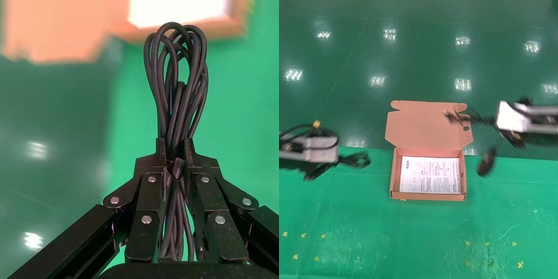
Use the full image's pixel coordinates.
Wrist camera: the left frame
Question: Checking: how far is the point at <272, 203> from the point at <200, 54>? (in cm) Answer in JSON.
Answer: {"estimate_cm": 19.9}

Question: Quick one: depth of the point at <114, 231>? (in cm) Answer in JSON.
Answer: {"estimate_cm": 10.0}

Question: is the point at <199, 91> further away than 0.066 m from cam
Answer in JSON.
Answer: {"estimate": true}

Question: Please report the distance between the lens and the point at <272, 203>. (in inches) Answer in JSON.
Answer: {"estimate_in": 10.3}

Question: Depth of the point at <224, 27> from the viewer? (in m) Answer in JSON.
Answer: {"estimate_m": 0.266}

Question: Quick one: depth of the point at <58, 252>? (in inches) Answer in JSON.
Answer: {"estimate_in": 3.2}

